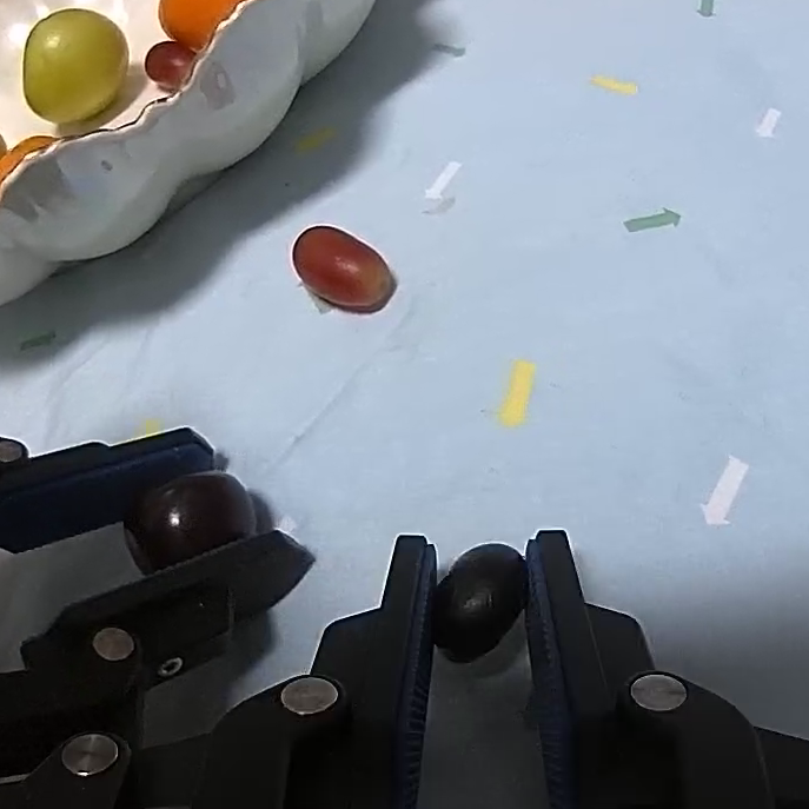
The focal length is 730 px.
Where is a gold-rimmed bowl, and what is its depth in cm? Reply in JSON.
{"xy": [138, 191], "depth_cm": 17.2}
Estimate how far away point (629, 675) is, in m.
0.085
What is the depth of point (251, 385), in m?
0.177
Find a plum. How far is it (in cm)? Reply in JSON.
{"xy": [191, 515], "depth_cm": 13.4}
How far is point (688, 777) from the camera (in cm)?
6.4
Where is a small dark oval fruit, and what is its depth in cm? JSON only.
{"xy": [476, 603], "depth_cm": 11.8}
